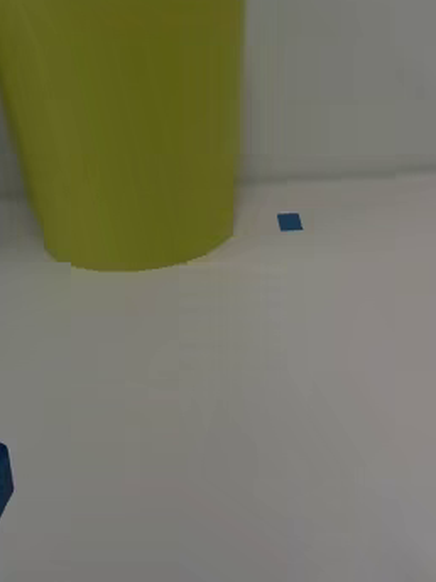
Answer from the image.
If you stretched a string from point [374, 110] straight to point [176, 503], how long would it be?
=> 462 millimetres
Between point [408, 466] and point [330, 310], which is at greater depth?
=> Point [330, 310]
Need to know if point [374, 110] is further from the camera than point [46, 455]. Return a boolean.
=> True
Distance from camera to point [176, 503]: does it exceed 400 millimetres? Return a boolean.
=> False
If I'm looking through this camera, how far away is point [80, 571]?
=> 261 millimetres
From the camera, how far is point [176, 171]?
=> 462 millimetres
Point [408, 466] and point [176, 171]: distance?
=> 258 millimetres
